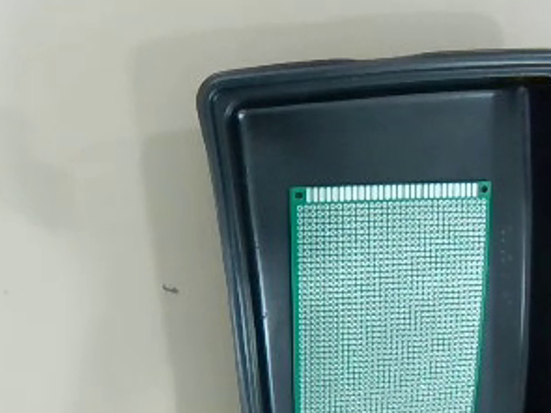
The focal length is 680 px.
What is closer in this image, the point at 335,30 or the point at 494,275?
the point at 335,30

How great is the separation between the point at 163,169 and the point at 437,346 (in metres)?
0.132

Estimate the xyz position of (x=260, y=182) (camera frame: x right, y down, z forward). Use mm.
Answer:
(-5, -9, 250)

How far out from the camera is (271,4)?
9.44 inches

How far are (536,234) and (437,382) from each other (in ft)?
0.244

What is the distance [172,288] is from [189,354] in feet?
0.094

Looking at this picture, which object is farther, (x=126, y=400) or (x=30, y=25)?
(x=126, y=400)

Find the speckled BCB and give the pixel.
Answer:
(391, 322)

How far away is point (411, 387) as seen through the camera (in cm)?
27.3

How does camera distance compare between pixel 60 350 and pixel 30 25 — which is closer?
pixel 30 25

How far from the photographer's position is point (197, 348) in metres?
0.264

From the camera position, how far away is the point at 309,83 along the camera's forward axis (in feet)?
0.717

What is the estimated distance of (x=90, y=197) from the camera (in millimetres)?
248

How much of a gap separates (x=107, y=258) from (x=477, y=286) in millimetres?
148

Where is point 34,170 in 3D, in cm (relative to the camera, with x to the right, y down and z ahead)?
(-9.1, -1.5, 24.4)

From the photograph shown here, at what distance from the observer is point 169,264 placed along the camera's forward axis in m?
0.256

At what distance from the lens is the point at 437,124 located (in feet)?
0.822

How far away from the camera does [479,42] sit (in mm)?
248
